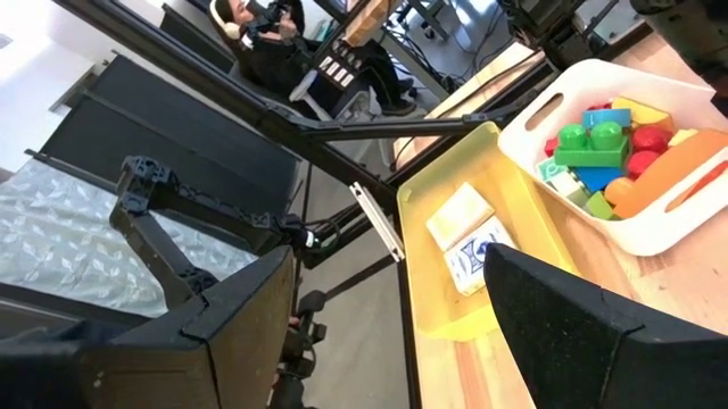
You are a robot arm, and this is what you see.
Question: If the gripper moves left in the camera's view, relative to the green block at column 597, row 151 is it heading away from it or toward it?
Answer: away from it

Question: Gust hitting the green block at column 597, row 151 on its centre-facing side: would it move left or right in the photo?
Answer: right

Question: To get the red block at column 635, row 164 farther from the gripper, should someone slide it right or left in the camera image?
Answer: right

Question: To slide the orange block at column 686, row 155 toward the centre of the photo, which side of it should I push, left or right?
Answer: right

